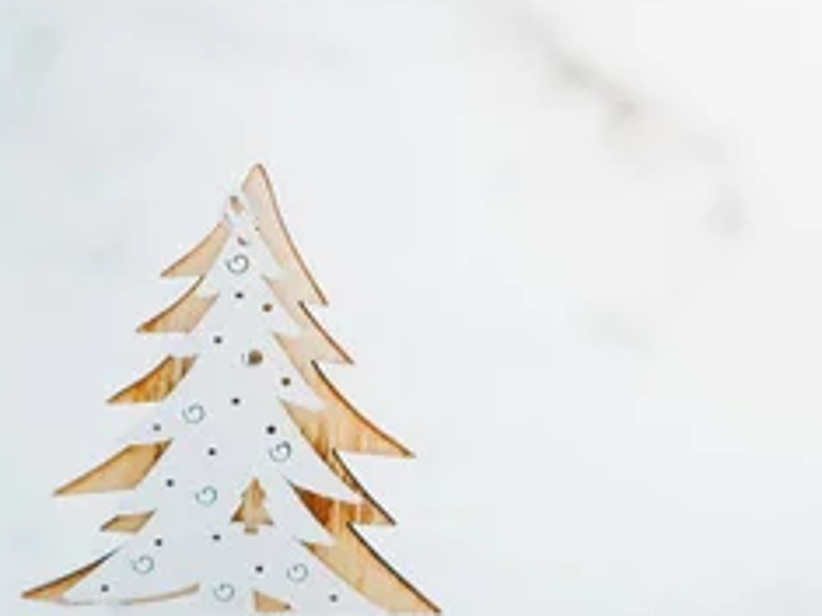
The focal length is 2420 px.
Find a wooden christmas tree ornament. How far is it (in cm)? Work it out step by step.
Pixel: (243, 446)
Edges: (236, 607), (253, 169)
Size in the image = sqrt((253 - 236)^2 + (607 - 169)^2) = 438 px
Real size: about 11.5 cm
Depth = focal length * real size / size in the image = 2420 * 11.5 / 438 = 63.5 cm
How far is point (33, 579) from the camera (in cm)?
64.3
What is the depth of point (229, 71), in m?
0.704
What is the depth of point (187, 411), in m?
0.635
